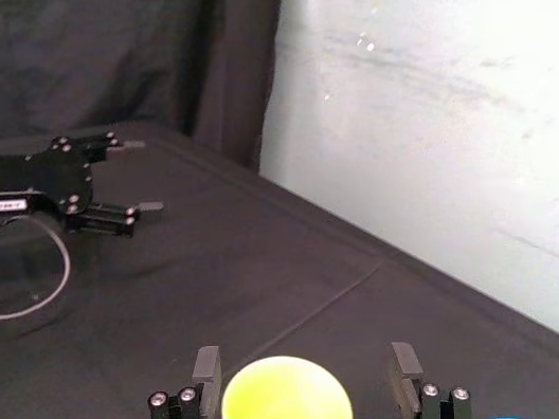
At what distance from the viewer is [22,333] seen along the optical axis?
339mm

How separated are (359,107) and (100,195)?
0.501 m

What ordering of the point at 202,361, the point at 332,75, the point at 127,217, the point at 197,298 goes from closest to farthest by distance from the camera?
the point at 202,361 → the point at 127,217 → the point at 197,298 → the point at 332,75

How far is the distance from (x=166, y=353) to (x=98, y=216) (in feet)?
0.405

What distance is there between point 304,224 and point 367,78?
1.248 ft

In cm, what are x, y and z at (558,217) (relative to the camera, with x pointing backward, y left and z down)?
(-60.3, -40.6, 1.2)

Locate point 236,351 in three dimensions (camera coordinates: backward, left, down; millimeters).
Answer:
(-345, 36, 120)

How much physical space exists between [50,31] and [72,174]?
0.479 m

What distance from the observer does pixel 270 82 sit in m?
0.805

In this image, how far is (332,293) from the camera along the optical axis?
1.394 feet

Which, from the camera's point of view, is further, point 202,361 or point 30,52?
point 30,52

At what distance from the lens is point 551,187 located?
60.2 cm

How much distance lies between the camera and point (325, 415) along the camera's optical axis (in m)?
0.214

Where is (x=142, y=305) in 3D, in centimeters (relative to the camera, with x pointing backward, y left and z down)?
(-38.3, 12.7, 8.9)

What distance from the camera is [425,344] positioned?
1.225ft

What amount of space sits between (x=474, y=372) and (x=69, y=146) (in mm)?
394

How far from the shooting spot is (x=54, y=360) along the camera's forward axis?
319 millimetres

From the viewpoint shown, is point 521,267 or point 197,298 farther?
point 521,267

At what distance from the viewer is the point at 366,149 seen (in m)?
0.822

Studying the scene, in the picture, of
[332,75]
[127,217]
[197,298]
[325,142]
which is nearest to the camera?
[127,217]

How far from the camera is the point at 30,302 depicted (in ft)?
1.217

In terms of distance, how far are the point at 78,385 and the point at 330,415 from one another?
20.0 cm
